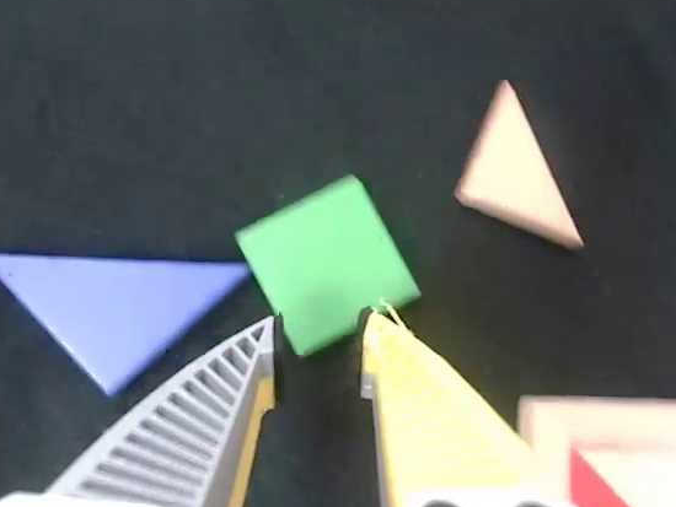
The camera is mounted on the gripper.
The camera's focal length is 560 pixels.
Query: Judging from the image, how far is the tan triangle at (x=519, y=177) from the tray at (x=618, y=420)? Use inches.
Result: approx. 2.7 inches
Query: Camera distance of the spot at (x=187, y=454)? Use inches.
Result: approx. 3.4 inches
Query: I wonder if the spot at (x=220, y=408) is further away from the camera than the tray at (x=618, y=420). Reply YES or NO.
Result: NO
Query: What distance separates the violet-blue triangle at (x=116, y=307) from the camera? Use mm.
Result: approx. 137 millimetres
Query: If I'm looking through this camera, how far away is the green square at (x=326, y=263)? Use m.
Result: approx. 0.143 metres
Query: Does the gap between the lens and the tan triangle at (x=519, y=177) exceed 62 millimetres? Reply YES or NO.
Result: YES
